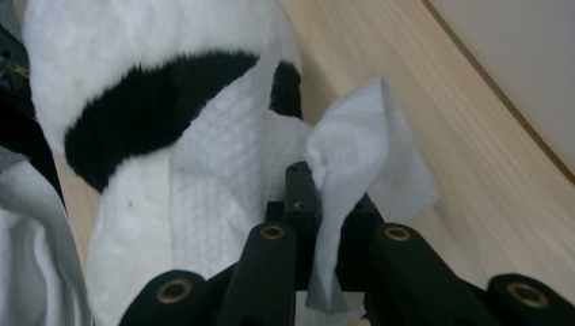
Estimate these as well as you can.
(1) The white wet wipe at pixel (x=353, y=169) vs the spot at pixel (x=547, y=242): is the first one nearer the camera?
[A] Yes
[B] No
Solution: [A]
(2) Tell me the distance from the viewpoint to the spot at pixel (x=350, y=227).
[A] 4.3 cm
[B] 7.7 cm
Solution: [B]
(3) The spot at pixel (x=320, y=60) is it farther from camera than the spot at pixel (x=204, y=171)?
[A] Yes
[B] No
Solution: [A]
